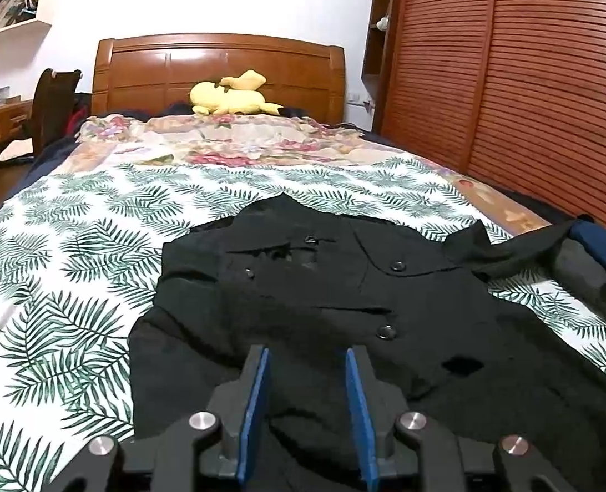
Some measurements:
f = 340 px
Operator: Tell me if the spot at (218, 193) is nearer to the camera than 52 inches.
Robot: yes
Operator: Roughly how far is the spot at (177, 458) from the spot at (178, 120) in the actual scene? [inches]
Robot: 63.6 inches
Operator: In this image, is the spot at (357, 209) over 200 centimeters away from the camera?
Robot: no
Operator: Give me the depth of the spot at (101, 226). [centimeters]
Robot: 49.7 centimeters
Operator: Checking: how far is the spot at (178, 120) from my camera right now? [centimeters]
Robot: 143.8 centimeters
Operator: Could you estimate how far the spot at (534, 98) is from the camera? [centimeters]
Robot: 83.2 centimeters
